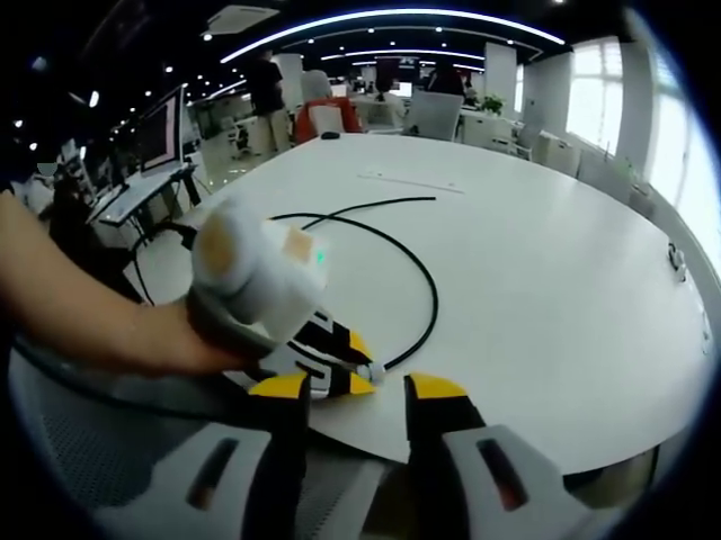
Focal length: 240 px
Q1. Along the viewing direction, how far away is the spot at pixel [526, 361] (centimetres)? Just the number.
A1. 22.1

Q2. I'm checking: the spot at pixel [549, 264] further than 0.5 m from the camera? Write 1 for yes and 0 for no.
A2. 0

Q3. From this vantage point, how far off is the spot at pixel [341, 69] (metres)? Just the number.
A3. 2.861

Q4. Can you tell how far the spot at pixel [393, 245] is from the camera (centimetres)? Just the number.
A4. 38.8

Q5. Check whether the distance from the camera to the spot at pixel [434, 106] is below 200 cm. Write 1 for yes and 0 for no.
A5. 1

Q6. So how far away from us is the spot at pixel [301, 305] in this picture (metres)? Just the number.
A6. 0.106

